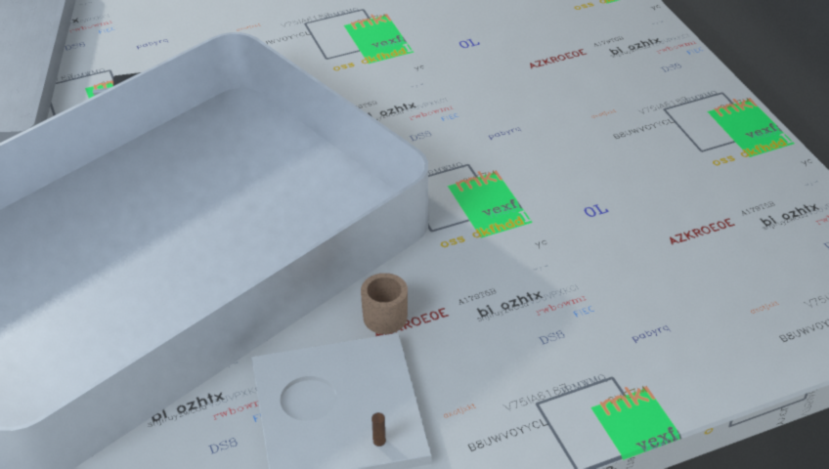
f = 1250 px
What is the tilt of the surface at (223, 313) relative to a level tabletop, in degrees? 89
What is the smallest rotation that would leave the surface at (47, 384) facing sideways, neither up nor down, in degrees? 90
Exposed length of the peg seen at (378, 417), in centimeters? 2.3
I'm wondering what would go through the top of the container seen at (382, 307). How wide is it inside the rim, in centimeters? 2.2
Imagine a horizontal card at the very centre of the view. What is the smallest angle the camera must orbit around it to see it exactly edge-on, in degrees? 44
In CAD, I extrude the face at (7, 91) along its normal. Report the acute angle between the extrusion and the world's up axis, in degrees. 0
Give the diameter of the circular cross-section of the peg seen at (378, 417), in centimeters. 0.8
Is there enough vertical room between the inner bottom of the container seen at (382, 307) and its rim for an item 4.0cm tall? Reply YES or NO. NO
